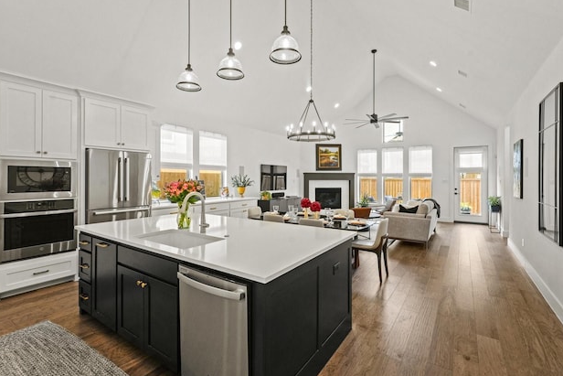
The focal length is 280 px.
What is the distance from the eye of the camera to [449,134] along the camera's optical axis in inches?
347

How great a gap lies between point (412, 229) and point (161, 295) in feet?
16.3

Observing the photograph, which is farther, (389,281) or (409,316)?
(389,281)

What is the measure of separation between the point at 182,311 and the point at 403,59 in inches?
271

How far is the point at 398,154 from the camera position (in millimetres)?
9572

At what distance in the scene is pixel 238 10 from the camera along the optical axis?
4346 mm

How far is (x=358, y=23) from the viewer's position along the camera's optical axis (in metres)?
5.91

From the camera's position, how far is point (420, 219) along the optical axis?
542 centimetres

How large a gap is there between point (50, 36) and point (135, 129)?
58.2 inches

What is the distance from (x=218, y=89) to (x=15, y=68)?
122 inches

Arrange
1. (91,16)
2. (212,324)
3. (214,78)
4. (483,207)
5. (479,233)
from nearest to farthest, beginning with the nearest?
(212,324), (91,16), (214,78), (479,233), (483,207)

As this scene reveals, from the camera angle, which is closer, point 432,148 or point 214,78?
point 214,78

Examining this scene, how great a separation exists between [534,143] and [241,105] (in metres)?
5.31

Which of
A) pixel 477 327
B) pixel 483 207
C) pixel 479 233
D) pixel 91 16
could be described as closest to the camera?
pixel 477 327

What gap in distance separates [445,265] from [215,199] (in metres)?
4.48

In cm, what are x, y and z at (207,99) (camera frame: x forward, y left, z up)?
(584, 154, 186)

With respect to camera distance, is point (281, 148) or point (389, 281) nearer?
point (389, 281)

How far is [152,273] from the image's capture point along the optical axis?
1943 millimetres

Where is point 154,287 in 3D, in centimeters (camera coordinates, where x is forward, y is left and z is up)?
(193, 87, -68)

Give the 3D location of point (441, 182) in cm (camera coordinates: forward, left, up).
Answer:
(889, -506, 18)

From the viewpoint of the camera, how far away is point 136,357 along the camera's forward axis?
7.06ft

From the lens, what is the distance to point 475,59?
391cm

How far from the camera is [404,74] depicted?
8.69 meters
